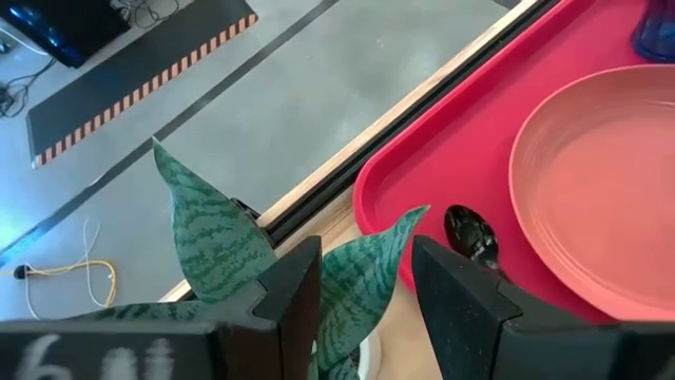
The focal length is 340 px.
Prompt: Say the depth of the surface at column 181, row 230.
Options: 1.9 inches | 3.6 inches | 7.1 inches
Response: 7.1 inches

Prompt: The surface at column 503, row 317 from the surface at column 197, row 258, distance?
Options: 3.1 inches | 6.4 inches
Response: 6.4 inches

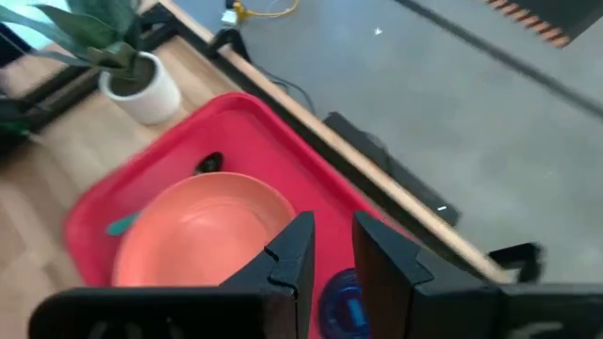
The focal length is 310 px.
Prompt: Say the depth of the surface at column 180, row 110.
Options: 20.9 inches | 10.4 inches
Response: 20.9 inches

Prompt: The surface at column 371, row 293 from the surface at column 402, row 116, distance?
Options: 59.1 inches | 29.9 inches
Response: 59.1 inches

